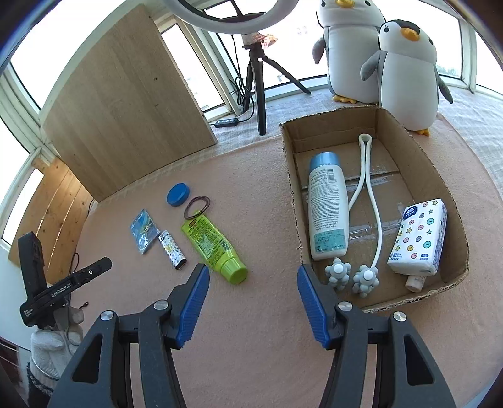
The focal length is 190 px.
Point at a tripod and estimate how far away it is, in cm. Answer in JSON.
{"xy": [258, 78], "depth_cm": 30.6}
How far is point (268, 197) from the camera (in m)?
0.280
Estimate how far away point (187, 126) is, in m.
0.382
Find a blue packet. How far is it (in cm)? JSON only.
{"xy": [144, 231], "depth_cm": 34.4}
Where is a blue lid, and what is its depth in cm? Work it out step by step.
Position in the image: (178, 195)
Edge pixels: (168, 204), (187, 185)
Apparent size = √((187 - 168)² + (204 - 185)²) = 27 px
Real size ≈ 5.0 cm
Depth = focal length · real size / apparent size = 190 · 5.0 / 27 = 35.2 cm
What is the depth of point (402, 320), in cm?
5.5
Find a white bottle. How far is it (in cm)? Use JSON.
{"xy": [327, 204], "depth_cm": 19.1}
